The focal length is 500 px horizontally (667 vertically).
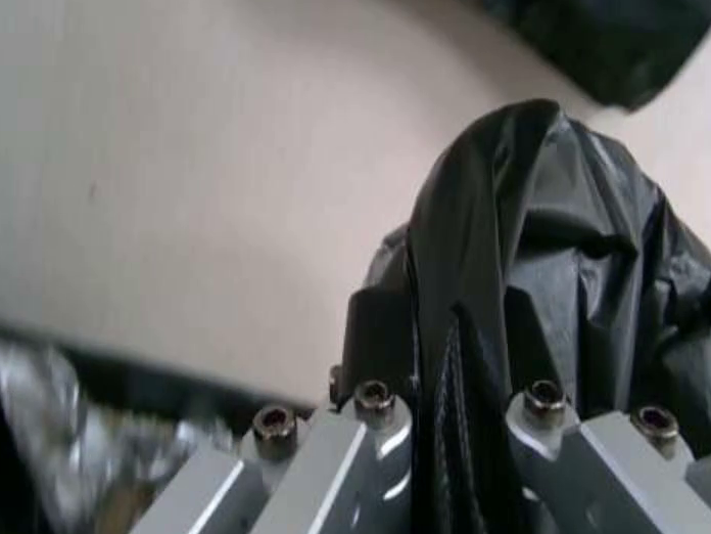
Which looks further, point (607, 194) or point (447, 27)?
point (447, 27)

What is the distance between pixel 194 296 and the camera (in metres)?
0.43

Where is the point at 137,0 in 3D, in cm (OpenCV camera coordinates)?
(-14.0, -12.8, 32.8)

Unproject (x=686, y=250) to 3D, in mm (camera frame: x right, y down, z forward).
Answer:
(121, -5, 175)

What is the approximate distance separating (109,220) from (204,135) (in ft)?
0.29

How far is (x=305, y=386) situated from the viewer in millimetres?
494

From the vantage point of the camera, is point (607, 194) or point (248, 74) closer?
point (607, 194)

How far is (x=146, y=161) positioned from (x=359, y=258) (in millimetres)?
178

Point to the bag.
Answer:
[549, 261]

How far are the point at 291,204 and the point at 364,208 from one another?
0.06 meters

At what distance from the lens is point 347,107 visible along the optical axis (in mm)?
383

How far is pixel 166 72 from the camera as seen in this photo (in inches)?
13.75

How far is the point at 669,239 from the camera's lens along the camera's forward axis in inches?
6.79

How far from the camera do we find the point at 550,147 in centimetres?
14.8

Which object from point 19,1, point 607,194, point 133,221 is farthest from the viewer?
point 133,221

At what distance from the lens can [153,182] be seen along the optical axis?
0.38 meters

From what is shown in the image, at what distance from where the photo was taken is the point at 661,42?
35.6cm

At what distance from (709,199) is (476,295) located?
52.6 centimetres
